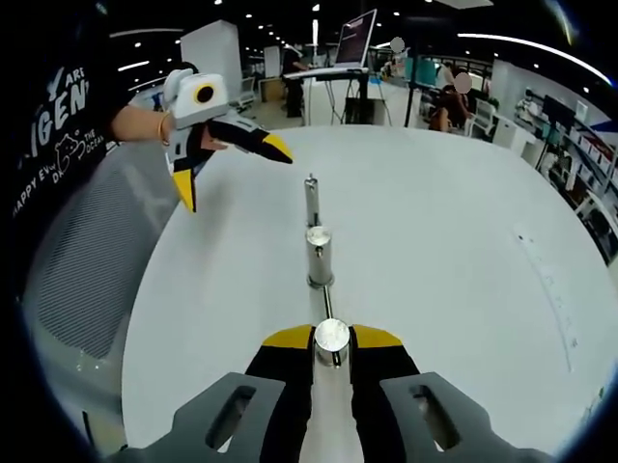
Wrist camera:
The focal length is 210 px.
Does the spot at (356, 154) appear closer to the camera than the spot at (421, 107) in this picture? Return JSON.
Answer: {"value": true}
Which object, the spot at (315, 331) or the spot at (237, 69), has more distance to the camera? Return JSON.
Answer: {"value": "spot at (237, 69)"}
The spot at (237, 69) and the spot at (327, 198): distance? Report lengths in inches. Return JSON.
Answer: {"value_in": 178.5}
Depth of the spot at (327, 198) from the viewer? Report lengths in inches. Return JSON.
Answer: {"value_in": 11.4}
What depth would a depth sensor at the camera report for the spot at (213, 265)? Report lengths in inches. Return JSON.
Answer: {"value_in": 8.3}
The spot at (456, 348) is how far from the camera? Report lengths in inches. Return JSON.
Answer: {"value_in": 5.5}
